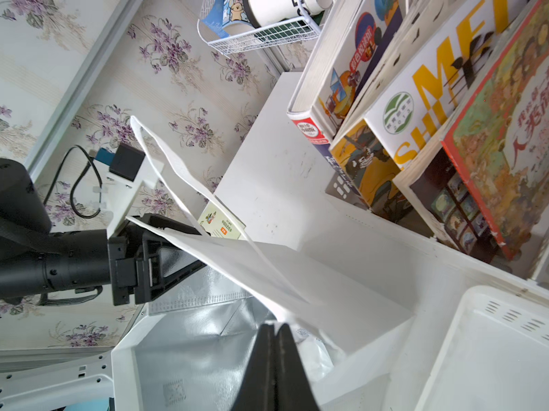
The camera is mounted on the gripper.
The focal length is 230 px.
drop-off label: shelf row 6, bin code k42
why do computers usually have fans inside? the fans move air through the computer to keep its parts from overheating.
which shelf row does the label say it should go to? the label says it should go to shelf row 6.
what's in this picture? a black robot gripper is holding a white bag by its opening, near a white shelf with colorful boxes and a wall with flowery wallpaper.
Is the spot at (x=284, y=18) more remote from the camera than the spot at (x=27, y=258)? Yes.
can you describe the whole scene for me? it's a tilted view of a white shelf area with colorful packages on one side and purple-flowered wallpaper behind. a black robot arm reaches in from the left and grips a white bag. there's also a white wire basket with cups up top and a white plastic tray in the lower right corner.
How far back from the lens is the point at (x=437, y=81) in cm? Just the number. 18.6
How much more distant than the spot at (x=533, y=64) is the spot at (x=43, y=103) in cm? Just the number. 27.7
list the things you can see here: robot gripper, white bag, colorful boxes, wire basket, cups, white tray, floral wallpaper
